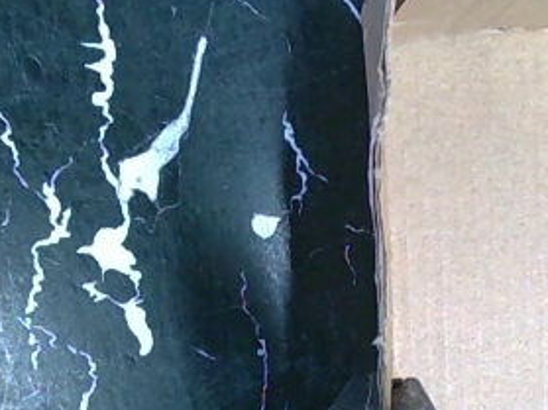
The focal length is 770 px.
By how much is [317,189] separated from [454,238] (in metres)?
0.031

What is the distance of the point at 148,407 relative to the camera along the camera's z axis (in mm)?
159

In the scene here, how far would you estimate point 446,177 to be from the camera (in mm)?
163

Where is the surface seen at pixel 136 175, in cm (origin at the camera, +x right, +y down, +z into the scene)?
(-2.7, -0.5, 16.0)

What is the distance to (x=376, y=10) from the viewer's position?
14.2 centimetres

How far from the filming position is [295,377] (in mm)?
162

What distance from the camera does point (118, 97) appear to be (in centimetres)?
16.0

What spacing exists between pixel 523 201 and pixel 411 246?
27 mm

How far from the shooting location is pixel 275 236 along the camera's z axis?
6.39 inches

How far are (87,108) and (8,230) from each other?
0.028 m

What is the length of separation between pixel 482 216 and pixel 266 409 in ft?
0.204

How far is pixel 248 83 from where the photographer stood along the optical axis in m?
0.162

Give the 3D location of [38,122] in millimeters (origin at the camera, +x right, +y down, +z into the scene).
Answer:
(-44, -15, 158)

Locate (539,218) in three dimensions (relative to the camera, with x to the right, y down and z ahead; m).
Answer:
(0.059, 0.003, 0.164)

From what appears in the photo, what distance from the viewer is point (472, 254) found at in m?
0.163

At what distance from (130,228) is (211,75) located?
3.5 centimetres

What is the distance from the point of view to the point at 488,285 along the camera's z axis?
0.163 meters

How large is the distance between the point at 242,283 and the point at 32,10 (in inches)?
2.57
